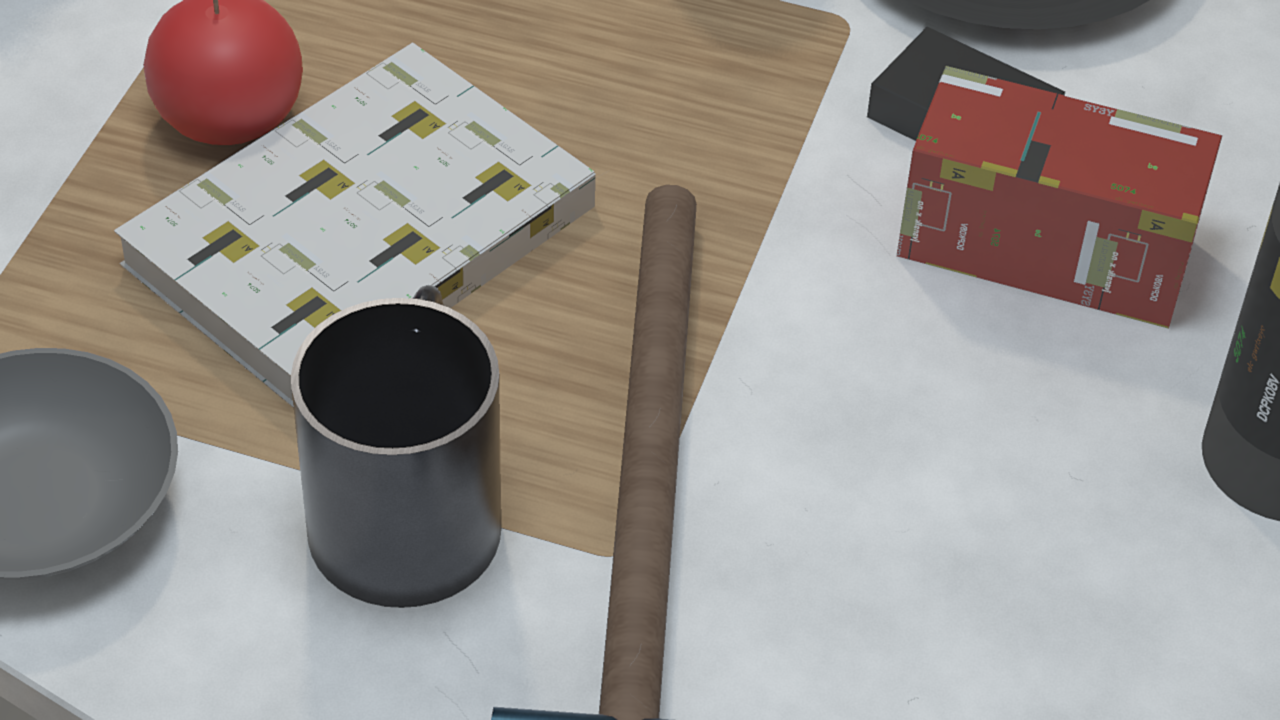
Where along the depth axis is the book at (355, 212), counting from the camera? 48.6 in
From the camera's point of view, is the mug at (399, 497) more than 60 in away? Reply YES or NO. NO
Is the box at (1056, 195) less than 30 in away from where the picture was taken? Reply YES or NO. NO
